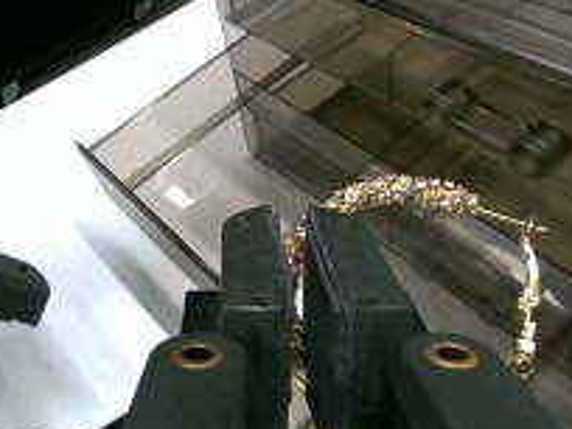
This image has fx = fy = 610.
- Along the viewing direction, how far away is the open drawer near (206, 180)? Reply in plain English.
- The z-distance from the camera to the open drawer near (206, 180) is 25.9 centimeters.
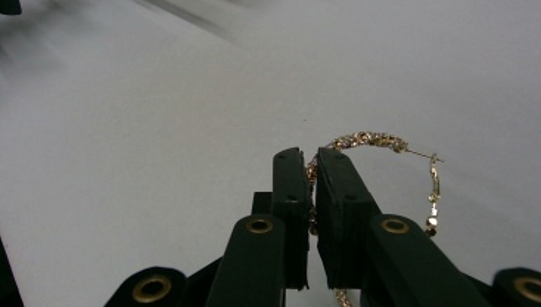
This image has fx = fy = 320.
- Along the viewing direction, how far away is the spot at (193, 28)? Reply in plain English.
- The z-distance from the camera to the spot at (193, 28) is 26.8 centimeters.
